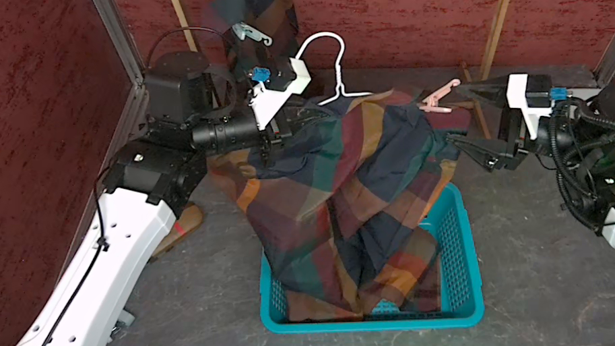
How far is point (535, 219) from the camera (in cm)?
98.8
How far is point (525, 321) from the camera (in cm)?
85.8
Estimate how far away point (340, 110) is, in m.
0.634
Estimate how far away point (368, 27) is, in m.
1.146
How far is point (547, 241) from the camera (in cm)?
95.0
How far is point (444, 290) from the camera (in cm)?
87.8
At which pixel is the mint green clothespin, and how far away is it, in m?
(242, 30), 0.698 m
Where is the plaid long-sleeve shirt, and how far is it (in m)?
(337, 200), 0.768 m
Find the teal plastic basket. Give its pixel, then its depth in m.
(462, 299), 0.816 m
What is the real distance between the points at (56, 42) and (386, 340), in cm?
82.2
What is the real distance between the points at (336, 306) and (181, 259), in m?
0.326
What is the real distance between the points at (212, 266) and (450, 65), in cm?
73.4
